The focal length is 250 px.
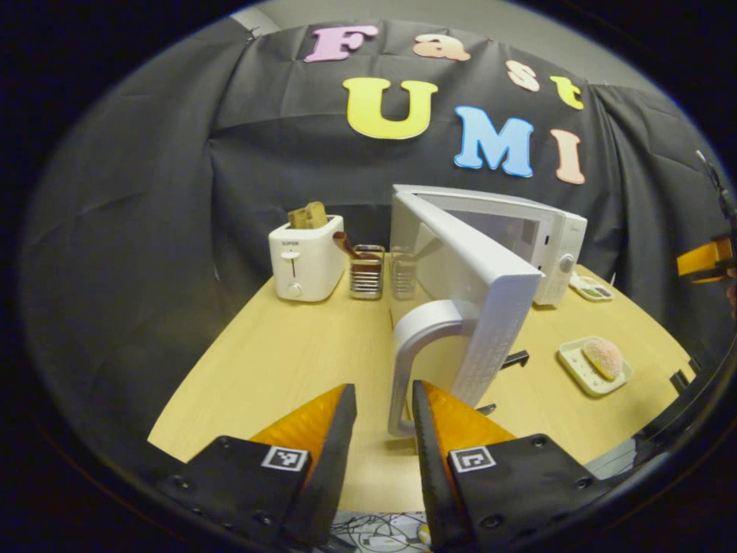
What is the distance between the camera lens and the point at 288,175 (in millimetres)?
756

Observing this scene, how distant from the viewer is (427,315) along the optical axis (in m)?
0.135

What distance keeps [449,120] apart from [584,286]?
32.92 inches

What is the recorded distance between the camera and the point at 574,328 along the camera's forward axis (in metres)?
0.413

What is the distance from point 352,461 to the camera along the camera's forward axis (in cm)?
19.9

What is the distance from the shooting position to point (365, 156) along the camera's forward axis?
766 millimetres

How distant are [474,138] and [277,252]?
851 mm

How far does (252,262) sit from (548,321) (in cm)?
96.8

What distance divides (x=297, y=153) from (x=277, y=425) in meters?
0.875

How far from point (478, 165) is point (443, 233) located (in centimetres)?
87.0

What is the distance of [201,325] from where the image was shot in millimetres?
689

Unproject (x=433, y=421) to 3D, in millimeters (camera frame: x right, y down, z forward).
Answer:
(28, 74, 90)

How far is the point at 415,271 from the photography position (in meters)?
0.248

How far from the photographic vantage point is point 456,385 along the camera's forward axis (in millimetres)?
132

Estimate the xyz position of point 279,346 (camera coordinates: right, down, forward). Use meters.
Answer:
(-0.155, 0.134, 0.387)

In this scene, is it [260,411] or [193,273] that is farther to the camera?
[193,273]

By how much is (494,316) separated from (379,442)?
0.237 metres

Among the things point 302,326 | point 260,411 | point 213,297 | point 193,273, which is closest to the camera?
point 260,411

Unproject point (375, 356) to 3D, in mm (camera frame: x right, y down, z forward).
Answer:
(9, 146, 375)

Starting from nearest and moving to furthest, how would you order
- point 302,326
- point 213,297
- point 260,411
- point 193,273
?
point 260,411, point 302,326, point 193,273, point 213,297

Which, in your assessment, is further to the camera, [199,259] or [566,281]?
[199,259]

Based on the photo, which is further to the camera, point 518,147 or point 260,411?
point 518,147

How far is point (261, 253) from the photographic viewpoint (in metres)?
0.850
